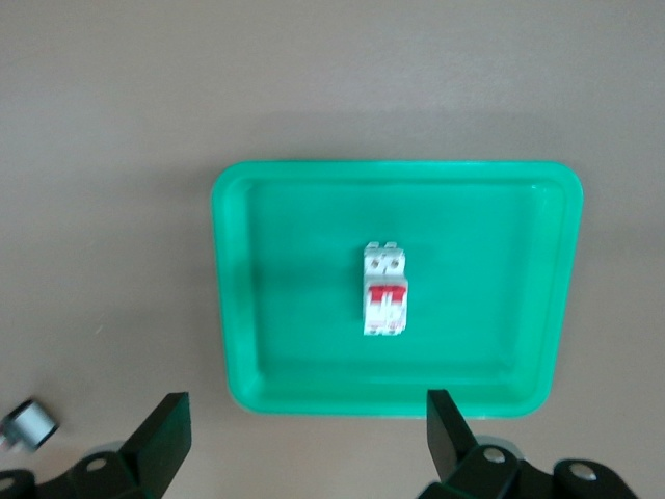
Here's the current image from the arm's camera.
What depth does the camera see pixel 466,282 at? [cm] Pixel 466,282 lies at roughly 40.6 cm from the camera.
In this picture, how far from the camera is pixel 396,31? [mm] Pixel 396,31 lies at roughly 344 mm from the camera.
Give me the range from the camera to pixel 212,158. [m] Pixel 212,158 has a depth from the camera of 0.381 m.
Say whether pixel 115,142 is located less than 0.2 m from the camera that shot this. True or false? false
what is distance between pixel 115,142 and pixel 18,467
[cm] Measured in 3D, the distance from pixel 115,142 to pixel 18,467 is 43.0 cm.
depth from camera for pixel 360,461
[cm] The estimated depth of pixel 360,461 from the camera is 47.1 cm.
